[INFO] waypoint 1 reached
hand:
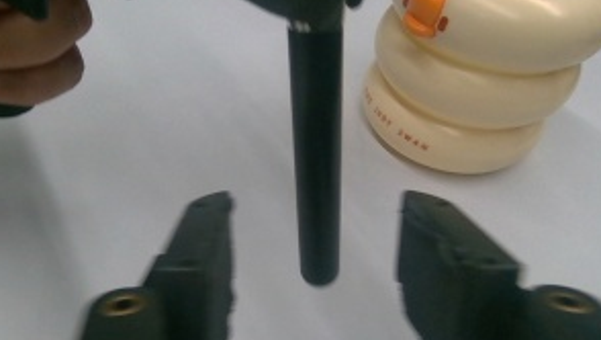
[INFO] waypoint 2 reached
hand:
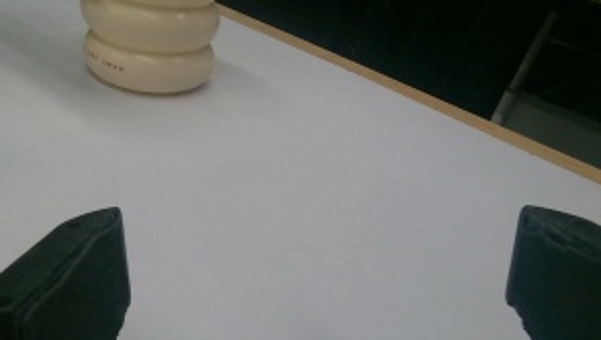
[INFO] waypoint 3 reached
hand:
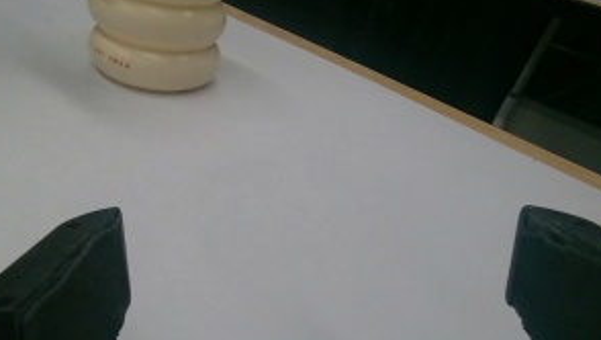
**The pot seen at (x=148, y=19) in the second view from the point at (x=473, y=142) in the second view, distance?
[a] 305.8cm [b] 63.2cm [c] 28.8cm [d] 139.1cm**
c

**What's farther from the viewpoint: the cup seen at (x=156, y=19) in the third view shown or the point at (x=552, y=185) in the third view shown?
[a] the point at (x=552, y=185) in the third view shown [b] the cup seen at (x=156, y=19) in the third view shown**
a

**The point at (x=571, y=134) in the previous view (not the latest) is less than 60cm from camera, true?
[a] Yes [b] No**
b

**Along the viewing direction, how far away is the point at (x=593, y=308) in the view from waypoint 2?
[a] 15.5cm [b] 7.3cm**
b

